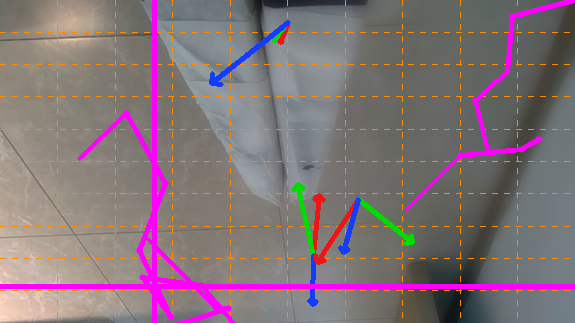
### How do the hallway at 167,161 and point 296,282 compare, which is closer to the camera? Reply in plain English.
Of the hallway at 167,161 and point 296,282, nearest the camera position is the hallway at 167,161.

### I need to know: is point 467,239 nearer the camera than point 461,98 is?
Nope.

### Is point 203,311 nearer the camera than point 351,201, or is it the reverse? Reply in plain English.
Between point 351,201 and point 203,311, the nearer to the camera turns out to be point 351,201.

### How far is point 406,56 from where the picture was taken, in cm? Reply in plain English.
From the viewpoint of this photo, point 406,56 is 85.3 centimetres away.

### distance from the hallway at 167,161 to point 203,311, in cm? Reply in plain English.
As the crow flies, the hallway at 167,161 to point 203,311 is 78.4 centimetres.

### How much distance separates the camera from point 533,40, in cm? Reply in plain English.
Point 533,40 is at a depth of 81.4 centimetres.

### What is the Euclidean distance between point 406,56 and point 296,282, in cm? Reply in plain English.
Taking depth into account, point 406,56 and point 296,282 are 90.2 centimetres apart.

